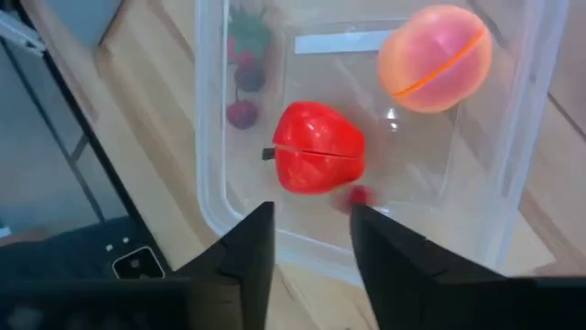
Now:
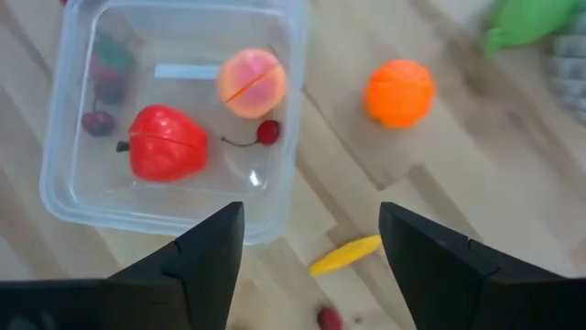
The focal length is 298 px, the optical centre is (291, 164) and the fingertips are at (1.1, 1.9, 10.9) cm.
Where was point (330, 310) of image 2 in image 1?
out of view
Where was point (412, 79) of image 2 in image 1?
out of view
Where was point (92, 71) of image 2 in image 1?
[229, 58]
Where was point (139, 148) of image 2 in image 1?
[285, 157]
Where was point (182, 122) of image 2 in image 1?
[333, 123]
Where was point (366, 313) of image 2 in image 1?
out of view
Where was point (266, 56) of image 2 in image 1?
[463, 18]
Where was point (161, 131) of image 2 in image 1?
[308, 138]
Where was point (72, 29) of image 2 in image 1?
[205, 18]
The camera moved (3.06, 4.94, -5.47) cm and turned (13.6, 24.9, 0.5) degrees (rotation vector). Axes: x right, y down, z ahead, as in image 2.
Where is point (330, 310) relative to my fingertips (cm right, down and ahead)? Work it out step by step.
In image 1: out of view, so can't triangulate
Estimated depth ≈ 24.5 cm
Right of the camera = (x − centre x) × depth / focal length = (330 − 291) × 24.5 / 298 = 3.2 cm
Down from the camera = (y − centre y) × depth / focal length = (310 − 164) × 24.5 / 298 = 12.0 cm
Offset = (right, down, depth) − fingertips = (3.2, 12.0, 24.5) − (1.1, 1.9, 10.9) = (2.1, 10.1, 13.6) cm
Between the fingers? no
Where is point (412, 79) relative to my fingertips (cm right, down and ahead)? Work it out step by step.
In image 1: out of view, so can't triangulate
Estimated depth ≈ 22.0 cm
Right of the camera = (x − centre x) × depth / focal length = (412 − 291) × 22.0 / 298 = 8.9 cm
Down from the camera = (y − centre y) × depth / focal length = (79 − 164) × 22.0 / 298 = -6.3 cm
Offset = (right, down, depth) − fingertips = (8.9, -6.3, 22.0) − (1.1, 1.9, 10.9) = (7.8, -8.2, 11.1) cm
Between the fingers? no
